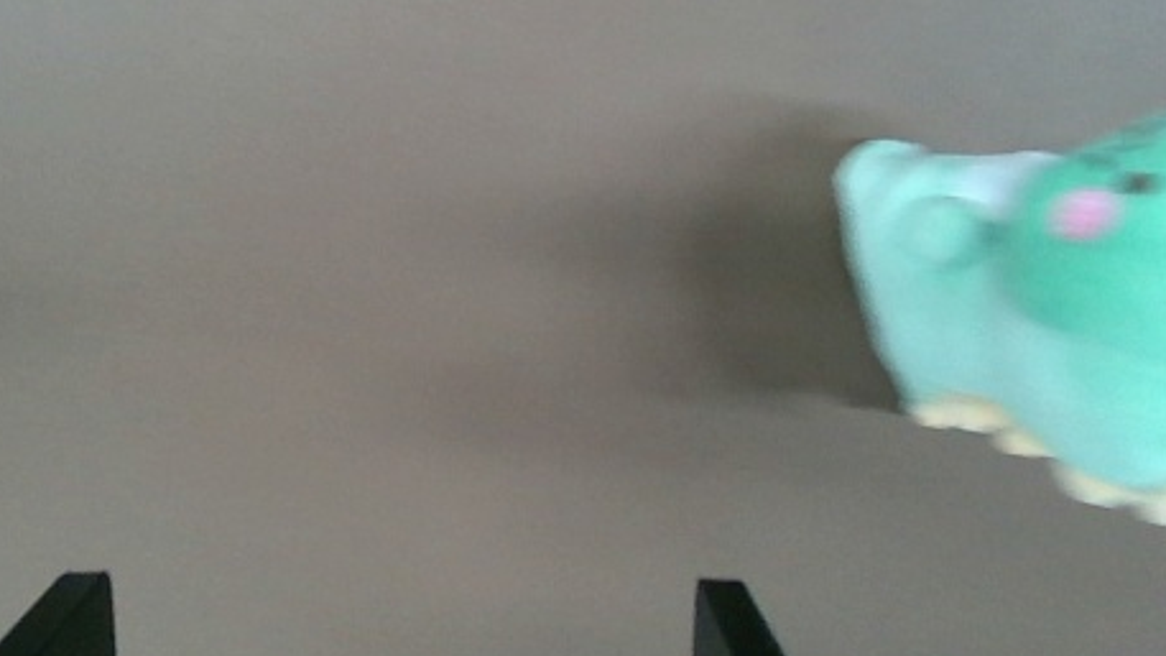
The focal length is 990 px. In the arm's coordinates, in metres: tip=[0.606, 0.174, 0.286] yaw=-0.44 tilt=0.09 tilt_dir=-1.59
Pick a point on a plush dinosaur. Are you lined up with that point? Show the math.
Plush dinosaur: pixel (1080, 305)
Where the gripper would land: (423, 250)
Gap right in the picture ≈ 0.204 m
Gap up in the picture ≈ 0.010 m (measured parallel to the ground, though from here the point appears below the landing spot)
Picture right, in the arm's axes = (cos(yaw), sin(yaw)) = (cos(-0.44), sin(-0.44)) = (0.905, -0.426)
Picture up, in the arm's axes = (-sin(yaw), cos(yaw)) = (0.426, 0.905)
Move = gap right × picture right + gap up × picture up = 0.204 × (0.905, -0.426) + 0.010 × (0.426, 0.905) = (0.189, -0.078) m
Target = tip + move = (0.606, 0.174) + (0.189, -0.078) = (0.795, 0.096) m
Distance to move = √(0.189² + (-0.078)²) = 0.204 m
Lined up (within 0.02 m)? 0.204 ≥ 0.02, so no
